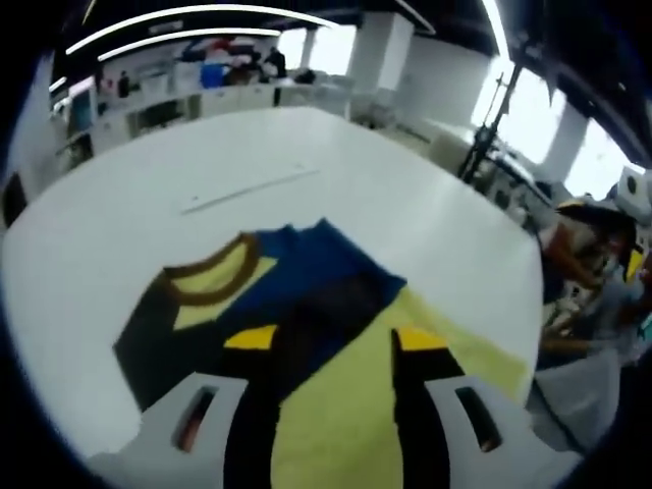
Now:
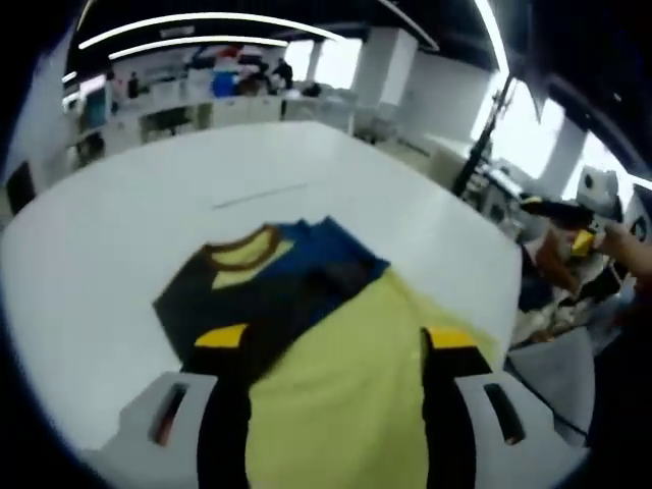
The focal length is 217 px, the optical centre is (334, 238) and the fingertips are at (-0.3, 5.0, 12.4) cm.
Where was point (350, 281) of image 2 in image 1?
[351, 311]
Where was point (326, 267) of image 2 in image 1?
[318, 291]
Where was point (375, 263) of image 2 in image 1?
[388, 283]
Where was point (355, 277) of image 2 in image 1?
[358, 305]
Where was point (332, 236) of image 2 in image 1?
[327, 246]
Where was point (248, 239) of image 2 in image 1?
[218, 257]
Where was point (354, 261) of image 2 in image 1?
[355, 280]
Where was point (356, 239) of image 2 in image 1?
[357, 248]
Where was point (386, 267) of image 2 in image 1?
[402, 287]
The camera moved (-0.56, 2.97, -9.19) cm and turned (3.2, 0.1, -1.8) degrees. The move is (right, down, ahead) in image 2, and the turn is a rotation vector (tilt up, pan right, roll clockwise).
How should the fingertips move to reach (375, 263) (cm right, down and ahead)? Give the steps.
Same point in image 1: (388, 283)
Lens distortion: small
Corrected for the turn = (388, 283) rotated by (-3.2, -0.1, 1.8) degrees = (387, 297)
Disparity in y = 297 − 263 = 34 px
Pixels from centre = 297 − 238 = 59 px
Depth = (focal length × move down − pixels from centre × move ahead) / disparity = (217 × 2.97 − 59 × (-9.19)) / 34 = (644.49 − (-542.21)) / 34 = 1186.7 / 34 = 34.9 cm
Right of the camera ≈ 6.8 cm
Down from the camera ≈ 4.0 cm
Offset = (right, down, depth) − fingertips = (6.8, 4.0, 34.9) − (-0.3, 5.0, 12.4) = (7.1, -1.0, 22.5) cm
Is that point where the fingertips would close? no
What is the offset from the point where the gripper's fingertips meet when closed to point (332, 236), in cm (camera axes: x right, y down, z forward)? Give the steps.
Same point in image 1: (327, 246)
Lens distortion: small
Corrected for the turn = (327, 246) rotated by (-3.2, -0.1, 1.8) degrees = (326, 258)
Disparity in y = 258 − 236 = 22 px
Pixels from centre = 258 − 238 = 20 px
Depth = (focal length × move down − pixels from centre × move ahead) / disparity = (217 × 2.97 − 20 × (-9.19)) / 22 = (644.49 − (-183.8)) / 22 = 828.29 / 22 = 37.6 cm
Right of the camera ≈ -0.2 cm
Down from the camera ≈ -0.3 cm
Offset = (right, down, depth) − fingertips = (-0.2, -0.3, 37.6) − (-0.3, 5.0, 12.4) = (0.1, -5.3, 25.2) cm
Is that point where the fingertips would close? no
